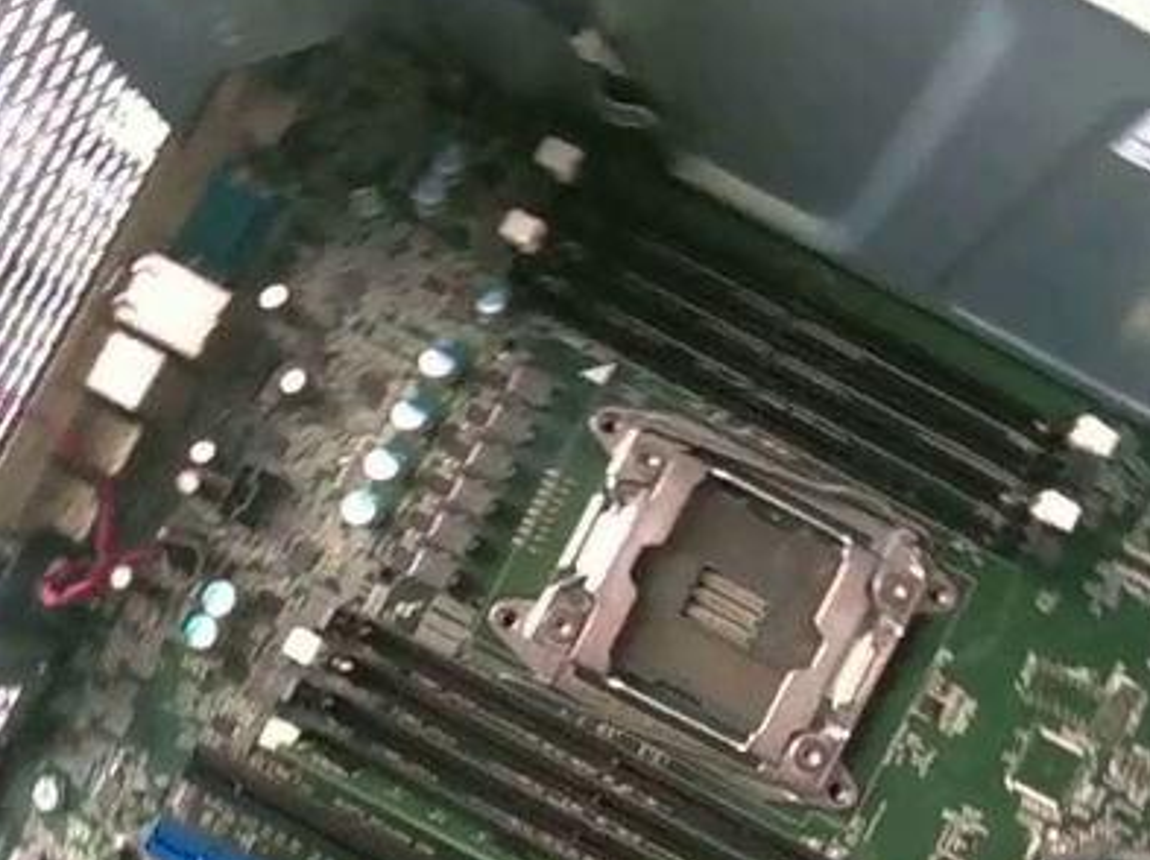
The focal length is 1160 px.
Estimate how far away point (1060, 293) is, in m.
0.256
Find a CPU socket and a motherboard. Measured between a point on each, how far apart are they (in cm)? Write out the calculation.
CPU socket: pixel (738, 604), depth ≈ 29.3 cm
Motherboard: pixel (627, 601), depth ≈ 28.5 cm
Offset across the image ≈ 2.8 cm
Depth offset = 29.3 − 28.5 = 0.8 cm
Total distance = √(offset across the image² + depth offset²) = √(2.8² + 0.8²) = 2.9 cm
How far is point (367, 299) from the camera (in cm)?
29.6
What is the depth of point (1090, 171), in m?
0.206
